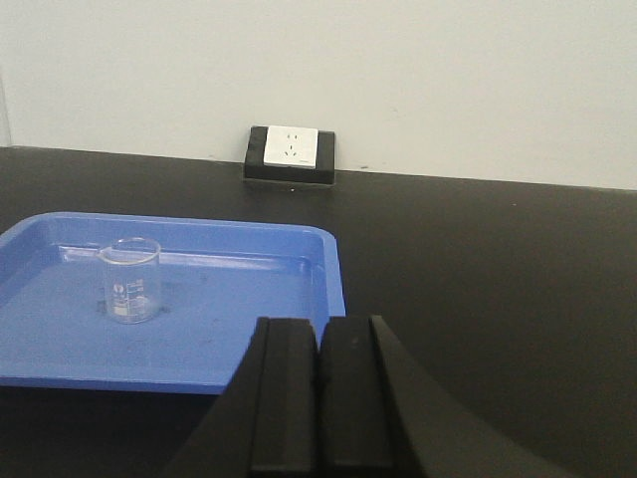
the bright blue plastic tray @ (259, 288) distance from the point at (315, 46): 48 centimeters
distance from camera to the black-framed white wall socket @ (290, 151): 82 centimeters
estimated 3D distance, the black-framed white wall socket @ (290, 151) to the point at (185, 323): 45 centimeters
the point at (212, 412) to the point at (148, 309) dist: 37 centimeters
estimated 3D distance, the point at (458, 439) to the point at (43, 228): 56 centimeters
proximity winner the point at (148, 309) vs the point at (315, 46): the point at (148, 309)
